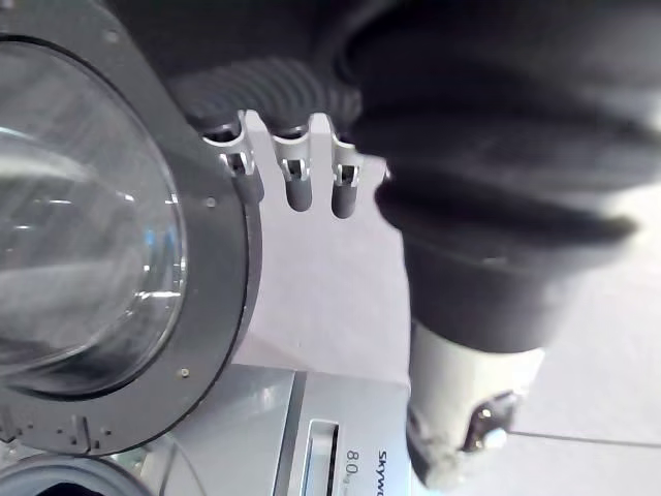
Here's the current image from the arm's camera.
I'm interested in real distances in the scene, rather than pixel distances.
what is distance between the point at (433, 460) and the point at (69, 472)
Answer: 431mm
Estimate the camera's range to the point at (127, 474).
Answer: 320mm
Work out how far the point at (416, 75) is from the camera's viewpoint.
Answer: 47mm
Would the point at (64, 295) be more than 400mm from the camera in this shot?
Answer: No
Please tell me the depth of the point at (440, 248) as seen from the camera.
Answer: 62mm
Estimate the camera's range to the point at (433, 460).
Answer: 81mm
